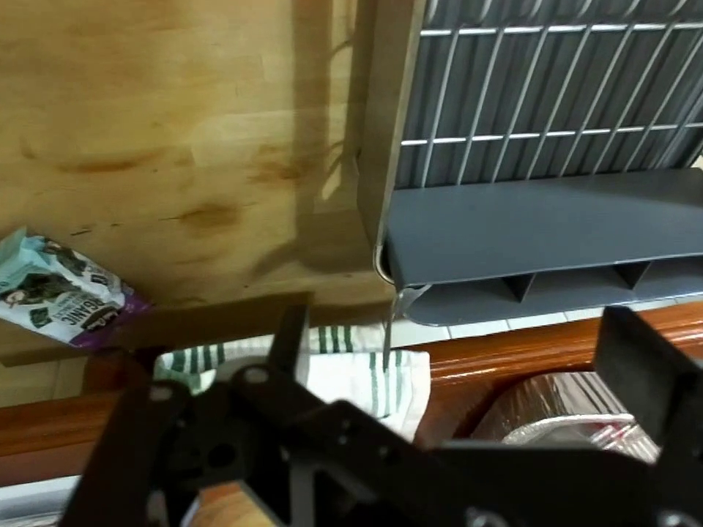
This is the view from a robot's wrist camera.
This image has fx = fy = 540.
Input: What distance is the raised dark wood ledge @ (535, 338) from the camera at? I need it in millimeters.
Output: 495 millimeters
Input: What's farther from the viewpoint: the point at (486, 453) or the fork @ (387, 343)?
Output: the fork @ (387, 343)
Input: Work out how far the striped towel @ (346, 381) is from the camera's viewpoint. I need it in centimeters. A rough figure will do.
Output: 45 centimeters
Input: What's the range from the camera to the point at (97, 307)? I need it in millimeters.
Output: 498 millimeters
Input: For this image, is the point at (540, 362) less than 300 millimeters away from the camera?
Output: nope
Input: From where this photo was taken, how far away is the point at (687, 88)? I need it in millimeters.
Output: 414 millimeters
